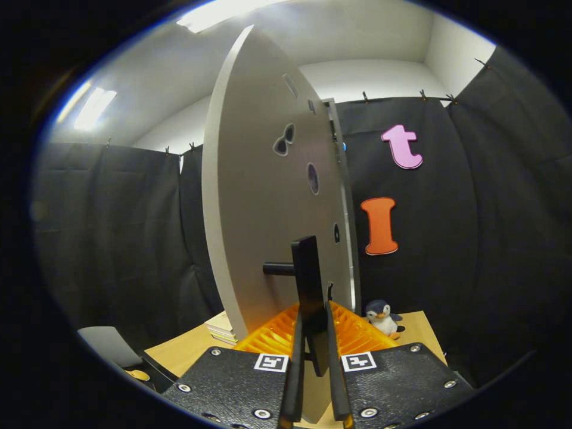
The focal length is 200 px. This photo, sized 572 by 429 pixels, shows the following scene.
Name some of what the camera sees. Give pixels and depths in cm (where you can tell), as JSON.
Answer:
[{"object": "small penguin toy", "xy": [382, 317], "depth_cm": 57.7}, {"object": "shoe cabinet door", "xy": [260, 196]}, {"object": "desk", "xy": [188, 351]}]

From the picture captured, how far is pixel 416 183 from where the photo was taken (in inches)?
31.18

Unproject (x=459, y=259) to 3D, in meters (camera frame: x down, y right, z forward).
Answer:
(0.253, 0.856, 0.661)

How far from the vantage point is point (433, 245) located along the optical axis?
0.74 metres

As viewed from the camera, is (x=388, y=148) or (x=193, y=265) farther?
(x=193, y=265)

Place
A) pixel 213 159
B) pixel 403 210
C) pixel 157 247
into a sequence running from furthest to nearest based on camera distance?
pixel 157 247 → pixel 403 210 → pixel 213 159

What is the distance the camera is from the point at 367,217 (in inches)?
35.49

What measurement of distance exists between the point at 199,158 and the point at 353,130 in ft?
3.35

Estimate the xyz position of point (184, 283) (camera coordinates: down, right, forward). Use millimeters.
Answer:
(505, -693, 1098)

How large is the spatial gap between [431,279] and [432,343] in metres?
0.42

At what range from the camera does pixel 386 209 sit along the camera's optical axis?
0.86 meters

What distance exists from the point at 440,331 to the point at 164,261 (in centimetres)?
176.0

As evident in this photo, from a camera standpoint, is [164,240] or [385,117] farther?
[164,240]

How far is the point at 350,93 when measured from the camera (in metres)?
1.00

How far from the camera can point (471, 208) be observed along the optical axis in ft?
2.12

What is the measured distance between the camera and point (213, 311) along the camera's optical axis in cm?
112.7

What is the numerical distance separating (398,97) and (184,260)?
1796mm

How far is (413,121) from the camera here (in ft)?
2.58
